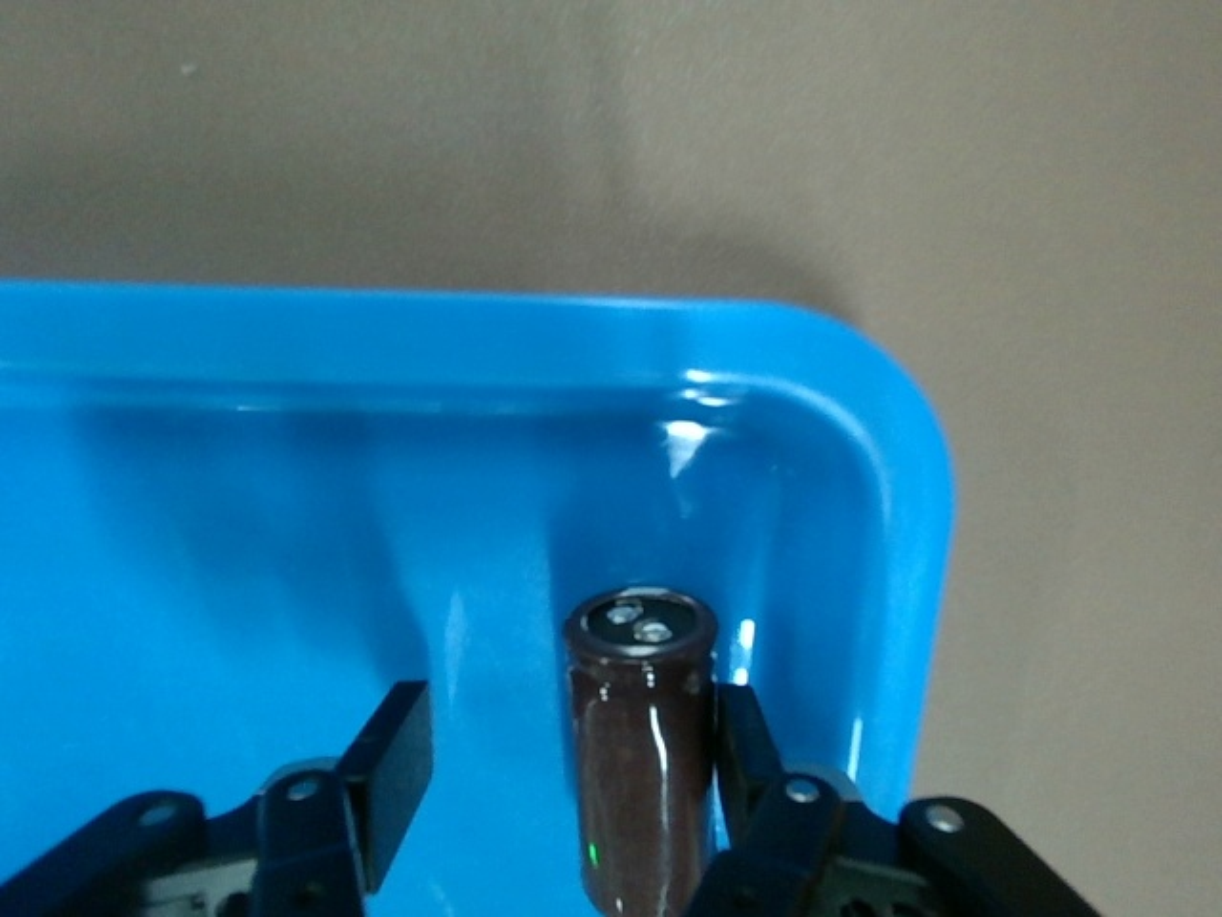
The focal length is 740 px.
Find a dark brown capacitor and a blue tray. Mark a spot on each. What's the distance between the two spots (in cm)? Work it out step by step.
Dark brown capacitor: pixel (638, 757), depth ≈ 13.6 cm
Blue tray: pixel (289, 478), depth ≈ 14.7 cm
Gap in the image plane ≈ 8.6 cm
Depth gap = 14.7 − 13.6 = 1.1 cm
Straight-line distance = √(gap in the image plane² + depth gap²) = √(8.6² + 1.1²) = 8.7 cm
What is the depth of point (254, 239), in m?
0.137
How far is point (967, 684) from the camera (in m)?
0.168
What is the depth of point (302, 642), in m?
0.157
